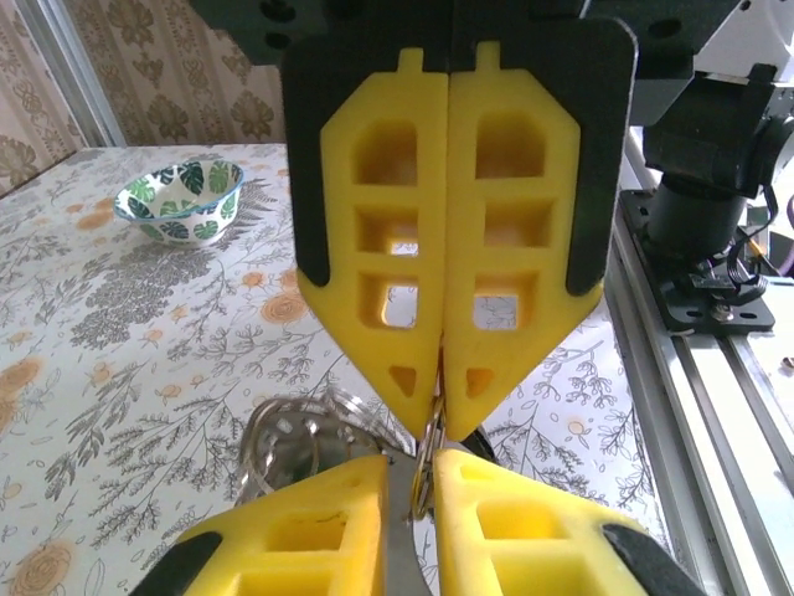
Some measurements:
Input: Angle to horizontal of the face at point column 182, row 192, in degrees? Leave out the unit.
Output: 64
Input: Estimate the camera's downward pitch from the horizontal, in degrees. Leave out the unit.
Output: 39
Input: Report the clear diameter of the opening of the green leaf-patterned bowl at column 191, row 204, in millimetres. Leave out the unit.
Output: 110
